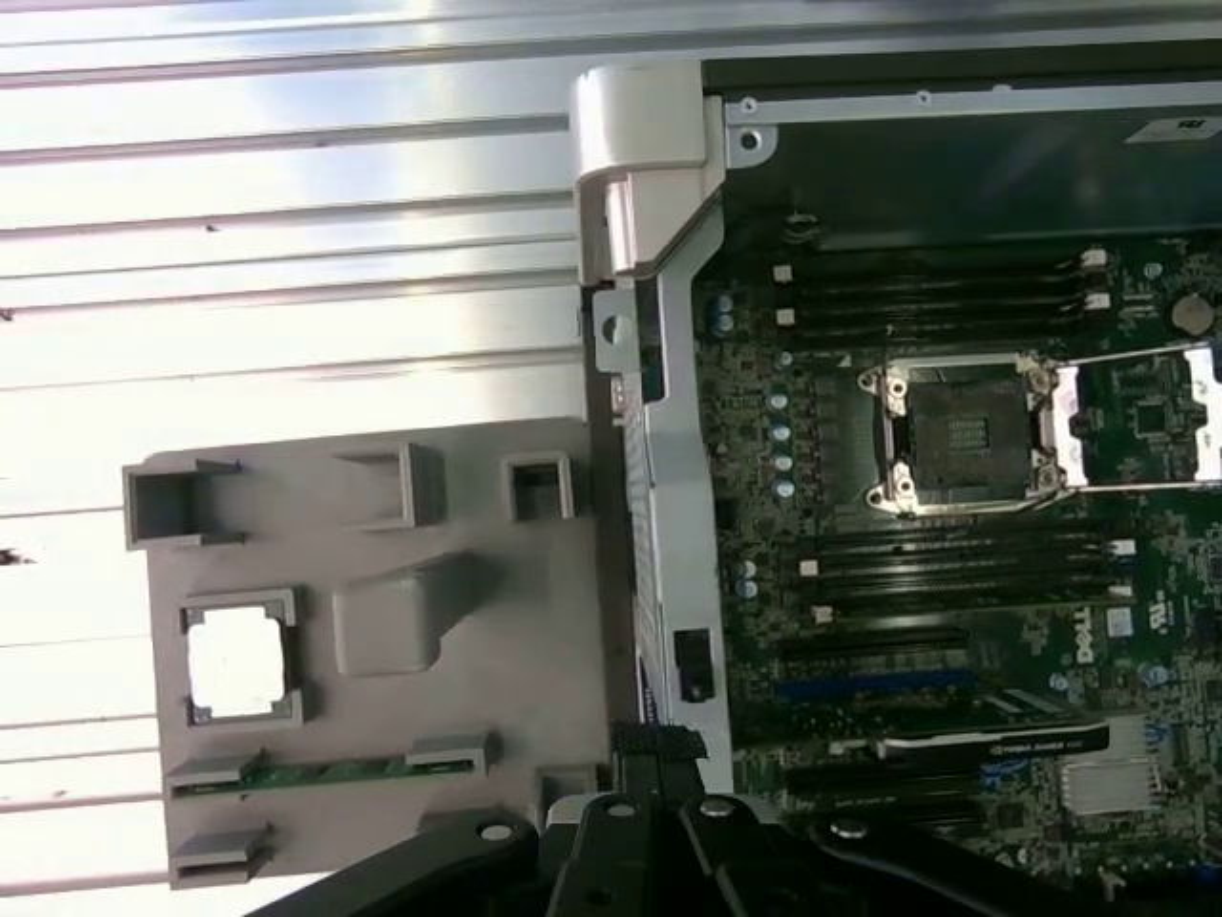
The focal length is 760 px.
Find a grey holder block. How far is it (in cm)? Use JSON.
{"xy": [396, 616], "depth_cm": 22.6}
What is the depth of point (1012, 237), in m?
0.357
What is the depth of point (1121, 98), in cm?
21.4
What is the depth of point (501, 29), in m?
0.381
